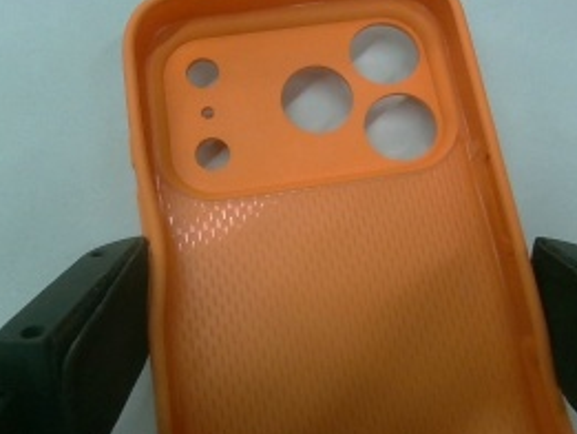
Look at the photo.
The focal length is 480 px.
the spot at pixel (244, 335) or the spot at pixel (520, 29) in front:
The spot at pixel (244, 335)
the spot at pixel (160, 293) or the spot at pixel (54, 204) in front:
The spot at pixel (160, 293)
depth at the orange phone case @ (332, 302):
8.9 cm
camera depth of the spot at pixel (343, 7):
10.5 cm
